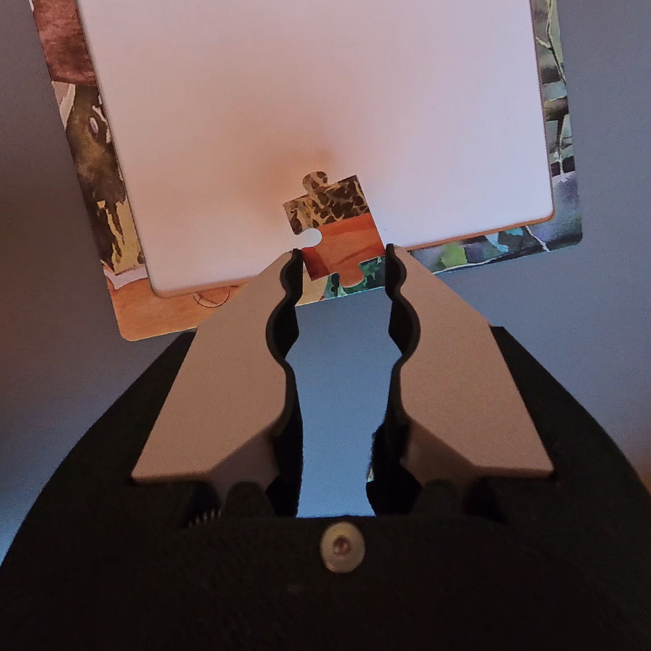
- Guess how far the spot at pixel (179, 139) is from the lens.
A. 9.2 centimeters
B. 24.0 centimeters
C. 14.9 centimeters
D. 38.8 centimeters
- C
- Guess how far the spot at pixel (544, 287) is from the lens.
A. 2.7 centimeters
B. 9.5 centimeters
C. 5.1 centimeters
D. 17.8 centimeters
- D
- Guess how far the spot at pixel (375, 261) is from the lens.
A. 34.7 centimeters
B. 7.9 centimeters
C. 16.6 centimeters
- C
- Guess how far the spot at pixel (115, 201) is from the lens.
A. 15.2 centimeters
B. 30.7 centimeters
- A
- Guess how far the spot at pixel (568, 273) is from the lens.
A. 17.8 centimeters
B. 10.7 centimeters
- A
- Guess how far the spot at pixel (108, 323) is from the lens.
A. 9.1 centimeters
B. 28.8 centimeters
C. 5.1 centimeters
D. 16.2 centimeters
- D
